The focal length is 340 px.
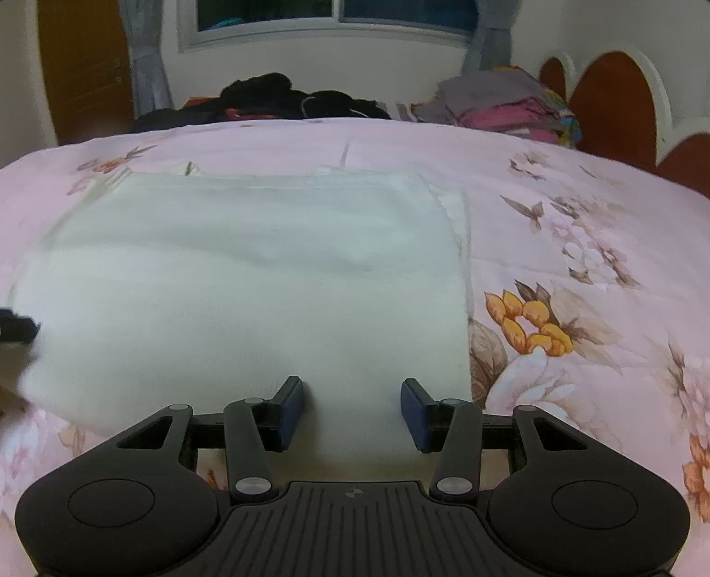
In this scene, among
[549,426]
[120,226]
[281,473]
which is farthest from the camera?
[120,226]

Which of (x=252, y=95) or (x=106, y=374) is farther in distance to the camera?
(x=252, y=95)

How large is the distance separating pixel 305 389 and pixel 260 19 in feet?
6.81

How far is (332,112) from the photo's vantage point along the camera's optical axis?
112.8 centimetres

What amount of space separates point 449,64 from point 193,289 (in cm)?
196.0

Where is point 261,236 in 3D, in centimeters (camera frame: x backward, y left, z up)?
(-24.6, 6.9, 3.9)

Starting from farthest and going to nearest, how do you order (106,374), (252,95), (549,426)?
1. (252,95)
2. (106,374)
3. (549,426)

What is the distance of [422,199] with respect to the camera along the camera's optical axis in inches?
11.19

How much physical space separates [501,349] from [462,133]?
38.7cm

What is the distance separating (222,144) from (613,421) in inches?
19.43

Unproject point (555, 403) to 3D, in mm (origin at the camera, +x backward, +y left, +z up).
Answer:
(-162, -114, -64)

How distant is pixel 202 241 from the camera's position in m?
0.24

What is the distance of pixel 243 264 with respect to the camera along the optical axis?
0.22 metres

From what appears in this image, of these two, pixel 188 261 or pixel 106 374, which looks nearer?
pixel 106 374

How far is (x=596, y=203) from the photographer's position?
1.144 ft

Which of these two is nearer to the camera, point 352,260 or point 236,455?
point 236,455

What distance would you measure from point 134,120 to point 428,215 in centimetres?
225.3

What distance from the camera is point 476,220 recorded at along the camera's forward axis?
29.5cm

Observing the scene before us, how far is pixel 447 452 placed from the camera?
6.8 centimetres

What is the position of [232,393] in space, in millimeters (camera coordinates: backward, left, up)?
(-148, 58, -49)

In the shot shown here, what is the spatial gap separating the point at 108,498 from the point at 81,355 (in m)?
0.17

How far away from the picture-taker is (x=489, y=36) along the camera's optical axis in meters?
1.35

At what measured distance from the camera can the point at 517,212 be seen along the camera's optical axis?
0.32 m
